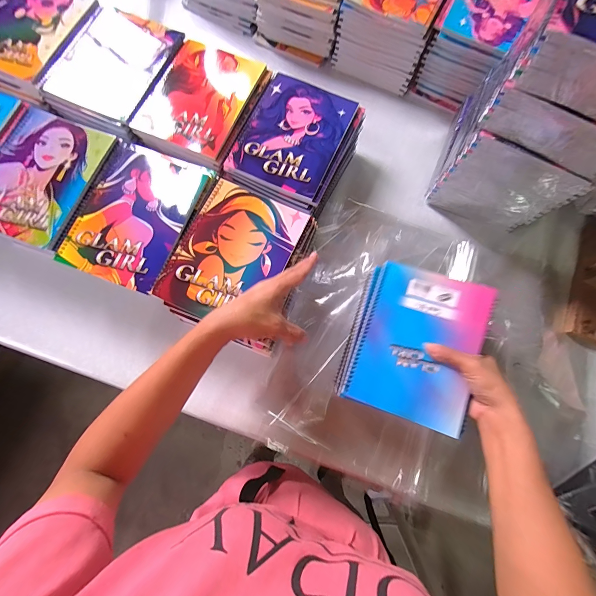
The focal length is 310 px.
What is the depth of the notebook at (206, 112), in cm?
50.3
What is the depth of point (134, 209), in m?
0.446
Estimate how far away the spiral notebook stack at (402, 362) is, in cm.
42.9
